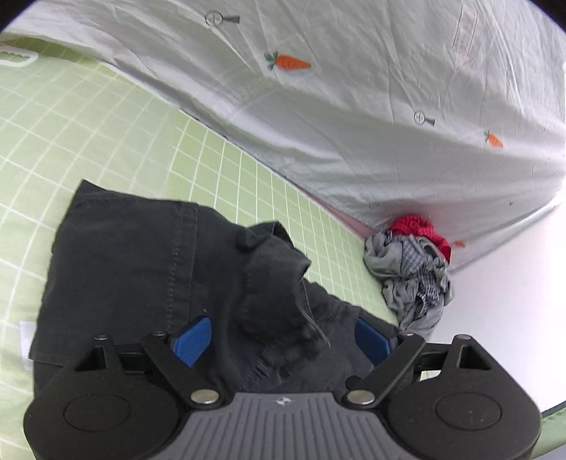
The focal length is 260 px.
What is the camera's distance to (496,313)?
69.0 cm

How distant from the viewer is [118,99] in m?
0.264

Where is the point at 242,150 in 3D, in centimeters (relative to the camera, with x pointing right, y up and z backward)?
(-7.5, 20.0, -45.1)

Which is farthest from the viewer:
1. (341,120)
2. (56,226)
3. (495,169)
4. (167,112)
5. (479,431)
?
(495,169)

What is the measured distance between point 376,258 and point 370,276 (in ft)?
0.187

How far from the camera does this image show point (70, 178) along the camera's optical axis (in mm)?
192

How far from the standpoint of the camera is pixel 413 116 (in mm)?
423

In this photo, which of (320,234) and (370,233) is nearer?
(320,234)

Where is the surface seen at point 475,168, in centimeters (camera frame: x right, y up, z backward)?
(49.6, 23.8, -52.6)

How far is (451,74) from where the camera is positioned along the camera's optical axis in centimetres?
32.2

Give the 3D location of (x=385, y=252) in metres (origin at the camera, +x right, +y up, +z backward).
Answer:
(0.263, 0.022, -0.658)

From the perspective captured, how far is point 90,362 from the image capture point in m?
0.073

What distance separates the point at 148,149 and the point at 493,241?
104.8cm

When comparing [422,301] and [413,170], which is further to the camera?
[422,301]

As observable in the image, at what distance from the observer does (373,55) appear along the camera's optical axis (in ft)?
1.049

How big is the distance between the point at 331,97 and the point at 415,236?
1.429ft

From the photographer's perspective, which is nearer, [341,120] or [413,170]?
[341,120]

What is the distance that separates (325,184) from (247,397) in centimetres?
56.7

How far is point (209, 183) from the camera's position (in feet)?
1.149

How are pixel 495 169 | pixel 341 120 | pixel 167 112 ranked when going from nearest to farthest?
1. pixel 167 112
2. pixel 341 120
3. pixel 495 169

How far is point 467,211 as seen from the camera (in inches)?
26.60

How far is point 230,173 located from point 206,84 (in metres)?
0.162

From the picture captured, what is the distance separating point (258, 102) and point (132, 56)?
235mm
